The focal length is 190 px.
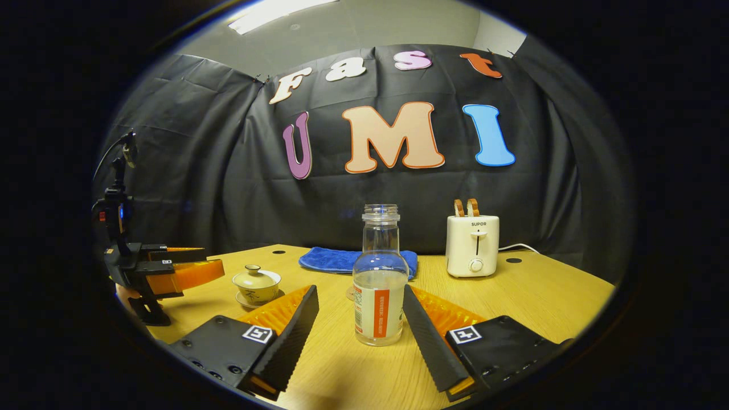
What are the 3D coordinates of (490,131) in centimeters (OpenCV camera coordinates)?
(46.1, -32.6, 49.0)

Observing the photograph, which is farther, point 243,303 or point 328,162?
point 328,162

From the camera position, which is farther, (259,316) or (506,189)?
(506,189)

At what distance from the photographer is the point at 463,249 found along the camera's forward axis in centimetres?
36.2

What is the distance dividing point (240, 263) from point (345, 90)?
951 millimetres

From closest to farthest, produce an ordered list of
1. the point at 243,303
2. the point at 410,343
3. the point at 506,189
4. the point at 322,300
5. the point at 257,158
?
the point at 410,343 < the point at 243,303 < the point at 322,300 < the point at 506,189 < the point at 257,158

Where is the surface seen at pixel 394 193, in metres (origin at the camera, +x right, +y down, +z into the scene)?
(0.107, -0.066, 0.633)

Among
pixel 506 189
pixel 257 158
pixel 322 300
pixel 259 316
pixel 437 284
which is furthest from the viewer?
pixel 257 158

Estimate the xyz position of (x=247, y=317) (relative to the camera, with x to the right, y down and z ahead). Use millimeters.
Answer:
(-74, 77, 76)

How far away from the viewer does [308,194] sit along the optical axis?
75.9cm

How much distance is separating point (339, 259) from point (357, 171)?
368mm

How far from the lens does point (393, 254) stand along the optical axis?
0.557ft

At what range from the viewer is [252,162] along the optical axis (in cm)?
84.6

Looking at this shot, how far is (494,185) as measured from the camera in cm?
50.3

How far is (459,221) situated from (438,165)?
28.5cm

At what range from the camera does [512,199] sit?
47.9 centimetres

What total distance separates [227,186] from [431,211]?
3.362 feet

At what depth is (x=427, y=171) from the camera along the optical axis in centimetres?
58.9

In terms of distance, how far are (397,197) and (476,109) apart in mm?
525

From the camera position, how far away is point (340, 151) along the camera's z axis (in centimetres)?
70.2

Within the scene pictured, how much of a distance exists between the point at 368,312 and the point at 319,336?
0.107 meters

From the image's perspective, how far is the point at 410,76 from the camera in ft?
1.934

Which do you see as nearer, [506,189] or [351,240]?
[506,189]
